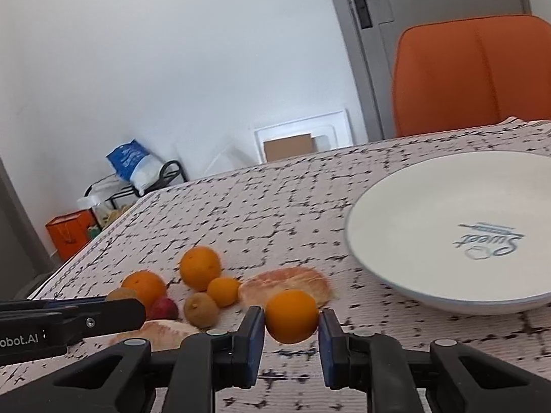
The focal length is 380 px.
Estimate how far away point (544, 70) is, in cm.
62.4
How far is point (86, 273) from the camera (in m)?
0.419
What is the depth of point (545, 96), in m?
0.640
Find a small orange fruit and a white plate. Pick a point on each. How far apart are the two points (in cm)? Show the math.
Small orange fruit: at (222, 290), depth ≈ 28.7 cm
White plate: at (476, 232), depth ≈ 27.2 cm
Offset across the image ≈ 20.2 cm
Depth offset = 28.7 − 27.2 = 1.5 cm
Total distance = √(offset across the image² + depth offset²) = √(20.2² + 1.5²) = 20.3 cm
